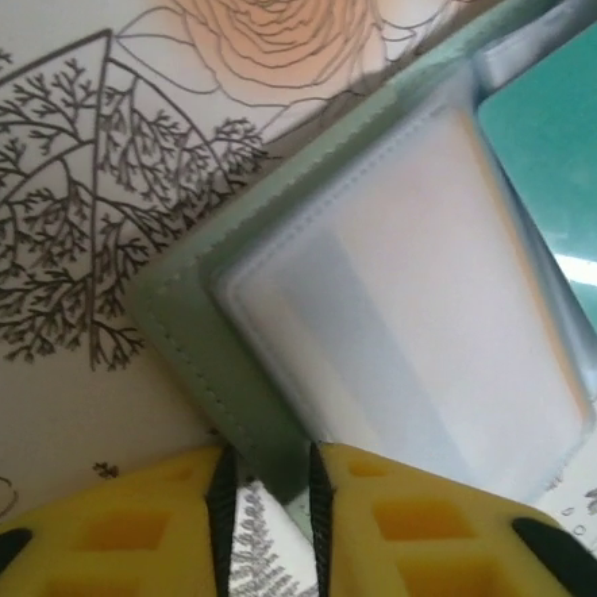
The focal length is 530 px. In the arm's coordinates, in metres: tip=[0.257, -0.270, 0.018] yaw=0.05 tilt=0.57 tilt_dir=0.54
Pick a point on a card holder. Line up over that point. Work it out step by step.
Card holder: at (196, 354)
Spot straight below the gripper: (271, 466)
Offset right in the picture ≈ -0.012 m
Offset up in the picture ≈ 0.023 m
Picture right, in the arm's axes = (cos(yaw), sin(yaw)) = (cos(0.05), sin(0.05)) = (0.999, 0.050)
Picture up, in the arm's axes = (-sin(yaw), cos(yaw)) = (-0.050, 0.999)
Move = offset right · picture right + offset up · picture up = -0.012 · (0.999, 0.050) + 0.023 · (-0.050, 0.999) = (-0.013, 0.022) m
New position = tip + move = (0.257, -0.270) + (-0.013, 0.022) = (0.244, -0.248) m
Distance to move = √((-0.013)² + 0.022²) = 0.026 m
Lined up before the move (within 0.02 m)? 0.026 ≥ 0.02, so no
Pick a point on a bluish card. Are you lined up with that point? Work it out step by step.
Bluish card: at (594, 178)
Spot straight below the gripper: (271, 466)
Offset right in the picture ≈ 0.064 m
Offset up in the picture ≈ 0.049 m
Picture right, in the arm's axes = (cos(yaw), sin(yaw)) = (cos(0.05), sin(0.05)) = (0.999, 0.050)
Picture up, in the arm's axes = (-sin(yaw), cos(yaw)) = (-0.050, 0.999)
Move = offset right · picture right + offset up · picture up = 0.064 · (0.999, 0.050) + 0.049 · (-0.050, 0.999) = (0.061, 0.052) m
New position = tip + move = (0.257, -0.270) + (0.061, 0.052) = (0.318, -0.218) m
Distance to move = √(0.061² + 0.052²) = 0.080 m
Lined up (within 0.02 m)? 0.080 ≥ 0.02, so no
